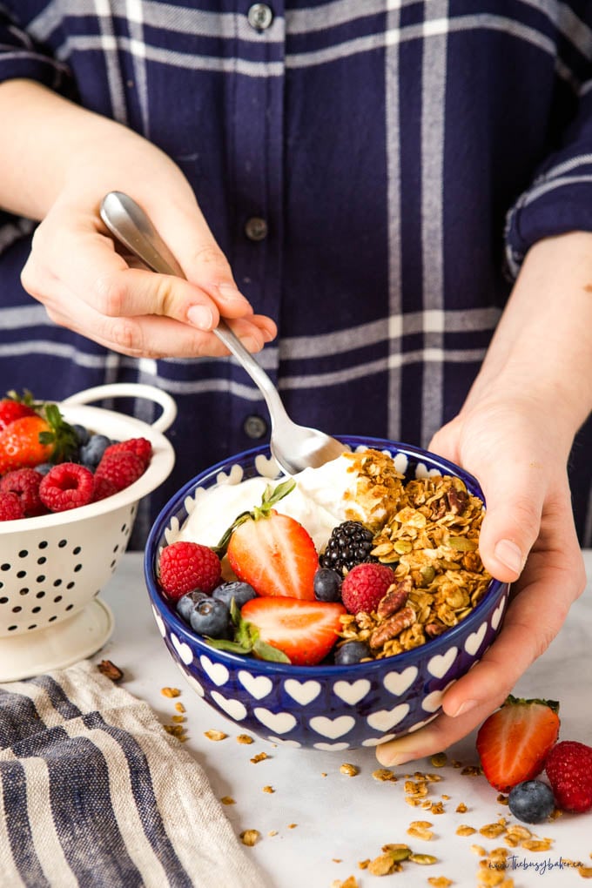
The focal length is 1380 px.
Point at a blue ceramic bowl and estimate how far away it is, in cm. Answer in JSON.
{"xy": [323, 686], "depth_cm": 51.7}
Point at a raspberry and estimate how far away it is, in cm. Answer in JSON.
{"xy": [188, 568], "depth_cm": 55.8}
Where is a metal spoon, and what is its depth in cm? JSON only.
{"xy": [162, 260], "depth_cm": 65.4}
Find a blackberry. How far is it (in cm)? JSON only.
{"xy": [347, 547], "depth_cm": 56.9}
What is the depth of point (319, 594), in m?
0.557
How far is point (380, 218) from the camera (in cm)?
77.7
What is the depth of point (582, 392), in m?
0.670
